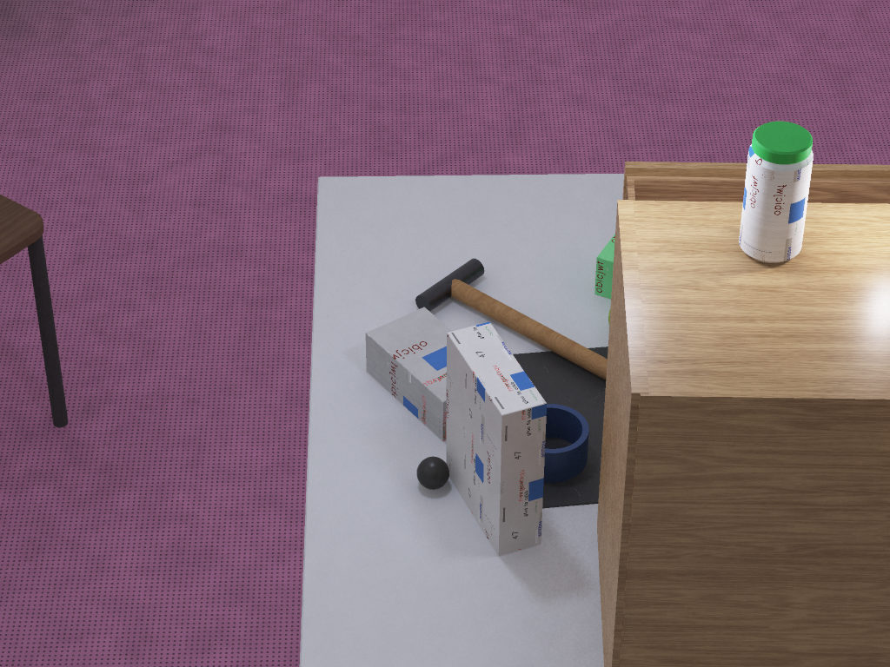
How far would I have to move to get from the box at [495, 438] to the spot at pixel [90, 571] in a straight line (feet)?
5 ft.
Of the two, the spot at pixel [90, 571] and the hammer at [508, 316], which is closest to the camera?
The hammer at [508, 316].
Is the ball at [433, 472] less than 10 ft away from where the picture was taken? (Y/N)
Y.
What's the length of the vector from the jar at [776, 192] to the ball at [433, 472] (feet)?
2 ft.
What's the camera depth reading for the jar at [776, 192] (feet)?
7 ft.
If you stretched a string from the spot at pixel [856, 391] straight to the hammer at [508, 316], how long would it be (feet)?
3 ft.
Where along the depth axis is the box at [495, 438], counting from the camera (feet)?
8 ft.
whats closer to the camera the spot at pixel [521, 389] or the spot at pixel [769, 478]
The spot at pixel [769, 478].
